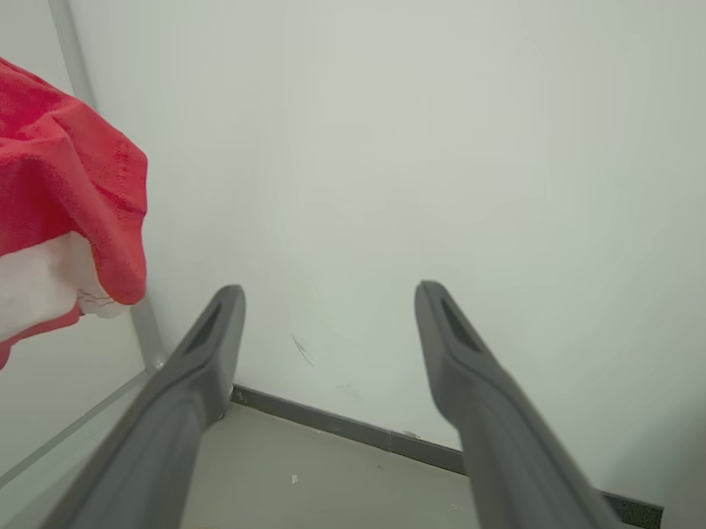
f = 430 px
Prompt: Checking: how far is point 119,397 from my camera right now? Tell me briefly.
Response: Along the camera's viewing axis, point 119,397 is 0.765 m out.

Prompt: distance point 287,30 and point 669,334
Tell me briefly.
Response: Taking depth into account, point 287,30 and point 669,334 are 0.540 m apart.

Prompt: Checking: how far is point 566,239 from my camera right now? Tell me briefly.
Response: Looking through the camera, point 566,239 is about 0.489 m away.

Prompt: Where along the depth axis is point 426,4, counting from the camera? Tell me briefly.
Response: Relative to the camera, point 426,4 sits at a depth of 0.451 m.

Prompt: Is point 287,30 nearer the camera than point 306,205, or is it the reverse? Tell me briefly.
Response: Comparing point 287,30 and point 306,205, the smaller distance from the camera belongs to point 287,30.

